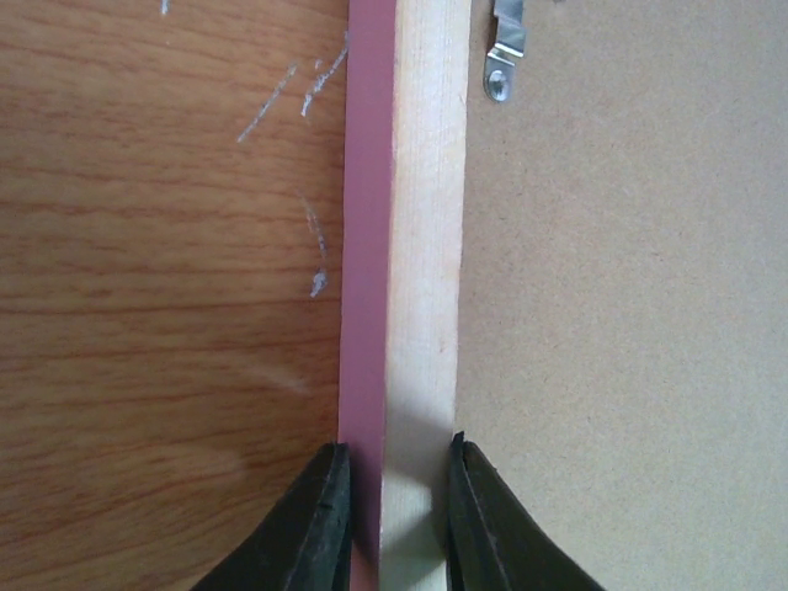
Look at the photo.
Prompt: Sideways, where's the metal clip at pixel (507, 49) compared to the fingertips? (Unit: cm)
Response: 2.4 right

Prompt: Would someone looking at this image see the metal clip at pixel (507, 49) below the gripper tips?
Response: no

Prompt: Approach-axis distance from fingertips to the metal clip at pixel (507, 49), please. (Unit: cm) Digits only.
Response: 4.9

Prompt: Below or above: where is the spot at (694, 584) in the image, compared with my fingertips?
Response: below

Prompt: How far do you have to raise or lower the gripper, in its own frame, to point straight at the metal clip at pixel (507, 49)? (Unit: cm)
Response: 7.7 up

